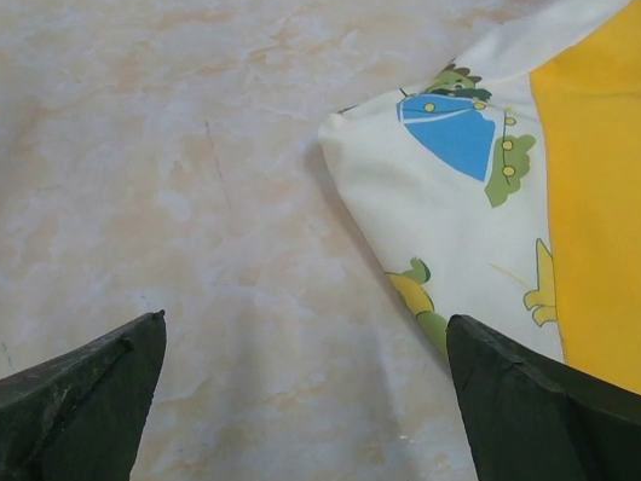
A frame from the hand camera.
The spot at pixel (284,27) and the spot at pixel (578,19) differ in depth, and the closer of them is the spot at pixel (578,19).
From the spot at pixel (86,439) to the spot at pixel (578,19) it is 0.286 meters.
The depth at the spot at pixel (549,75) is 0.248 meters.
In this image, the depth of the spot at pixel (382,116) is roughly 0.230 meters.
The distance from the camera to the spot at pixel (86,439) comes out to 0.098 meters.
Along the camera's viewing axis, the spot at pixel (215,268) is 0.239 meters out.
